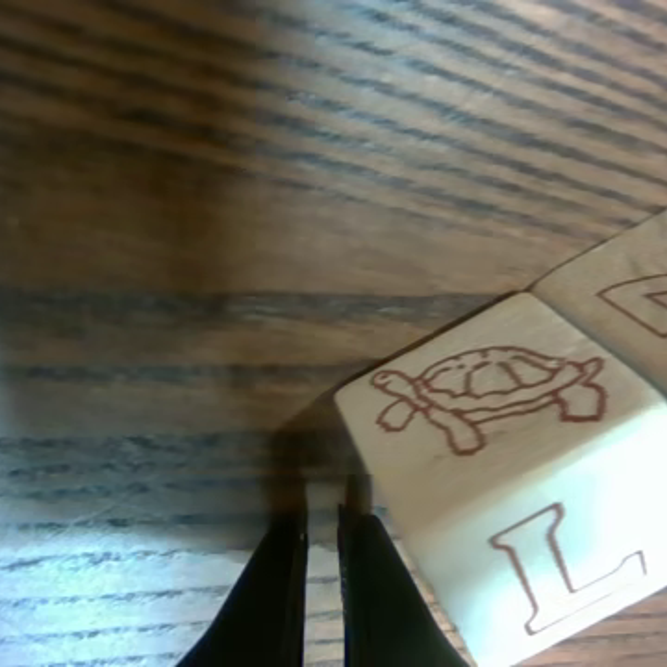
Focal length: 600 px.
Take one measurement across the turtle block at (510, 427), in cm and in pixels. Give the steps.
Real span ≈ 4.1 cm
Edges: (456, 325), (609, 613)
Span in the image = √((609 − 456)² + (613 − 325)²) = 326 px
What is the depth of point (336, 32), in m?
0.064
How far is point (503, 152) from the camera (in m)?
0.074
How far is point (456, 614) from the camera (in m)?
0.070
